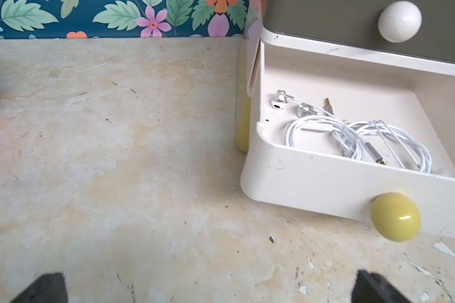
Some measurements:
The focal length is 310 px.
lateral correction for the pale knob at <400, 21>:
right
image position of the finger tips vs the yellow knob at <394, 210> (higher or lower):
lower
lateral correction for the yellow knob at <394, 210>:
right
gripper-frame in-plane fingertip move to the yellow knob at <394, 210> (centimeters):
11.3 to the right, 5.1 down
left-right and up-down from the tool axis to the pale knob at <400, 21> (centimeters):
13.9 to the right, 4.2 up
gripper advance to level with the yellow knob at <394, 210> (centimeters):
8.6
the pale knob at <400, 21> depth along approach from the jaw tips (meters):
0.173
